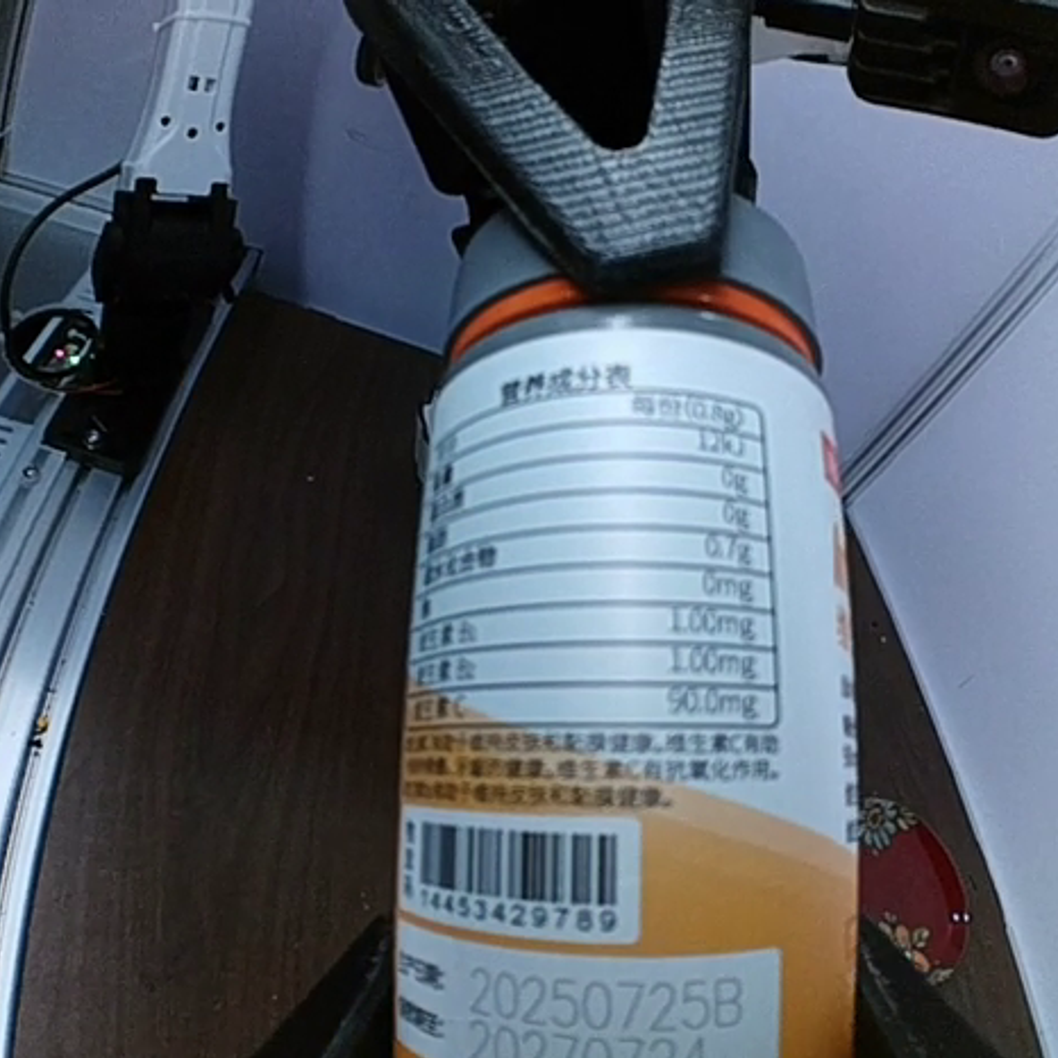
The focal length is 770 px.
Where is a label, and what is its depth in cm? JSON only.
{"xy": [630, 773], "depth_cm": 6.6}
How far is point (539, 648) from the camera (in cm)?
7.0
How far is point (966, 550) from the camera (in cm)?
76.5
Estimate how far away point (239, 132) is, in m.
0.54
